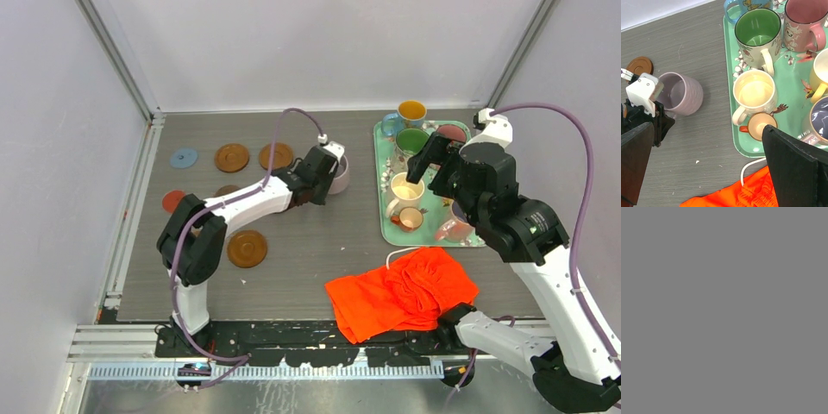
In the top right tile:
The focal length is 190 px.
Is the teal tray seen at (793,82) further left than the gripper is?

no

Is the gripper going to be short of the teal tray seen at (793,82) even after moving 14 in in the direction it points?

no

